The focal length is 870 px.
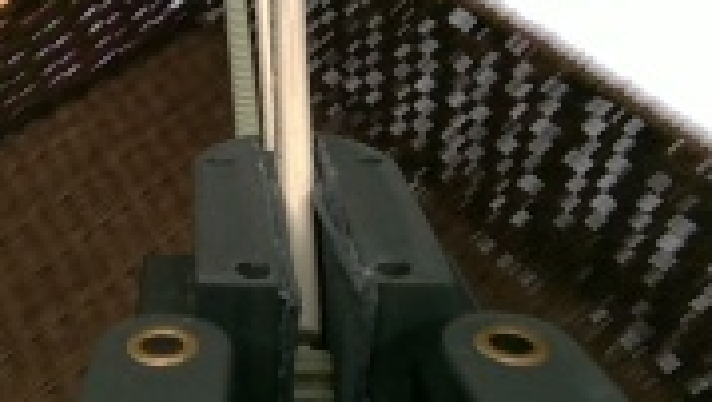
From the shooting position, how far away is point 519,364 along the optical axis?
0.075m

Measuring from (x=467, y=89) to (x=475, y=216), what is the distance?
0.066 metres

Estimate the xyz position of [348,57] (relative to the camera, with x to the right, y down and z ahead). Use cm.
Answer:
(-0.5, -6.1, 37.1)

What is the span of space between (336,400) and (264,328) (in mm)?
14

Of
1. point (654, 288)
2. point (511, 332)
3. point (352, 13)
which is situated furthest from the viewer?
point (352, 13)

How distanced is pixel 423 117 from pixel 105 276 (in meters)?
0.149

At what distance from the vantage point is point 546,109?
11.88 inches

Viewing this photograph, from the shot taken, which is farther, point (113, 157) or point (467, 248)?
point (113, 157)

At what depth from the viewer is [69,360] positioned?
338mm

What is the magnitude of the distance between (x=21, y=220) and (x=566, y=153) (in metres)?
0.233

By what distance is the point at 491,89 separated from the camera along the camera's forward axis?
1.035ft

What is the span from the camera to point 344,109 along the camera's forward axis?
1.300 feet

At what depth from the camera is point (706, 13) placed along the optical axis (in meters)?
0.469

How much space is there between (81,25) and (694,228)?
27.7 cm

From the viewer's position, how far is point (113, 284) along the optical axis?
358 millimetres

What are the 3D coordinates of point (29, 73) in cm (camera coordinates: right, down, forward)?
(-15.7, -6.1, 39.6)

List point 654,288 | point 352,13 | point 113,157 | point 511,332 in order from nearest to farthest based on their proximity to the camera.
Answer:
point 511,332 → point 654,288 → point 352,13 → point 113,157

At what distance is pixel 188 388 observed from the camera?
0.067 m

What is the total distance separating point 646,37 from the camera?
45.8 cm

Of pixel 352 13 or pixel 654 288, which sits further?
pixel 352 13

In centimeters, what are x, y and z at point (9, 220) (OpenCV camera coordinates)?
(-15.8, 1.0, 37.6)

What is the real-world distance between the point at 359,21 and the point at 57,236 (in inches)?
6.40
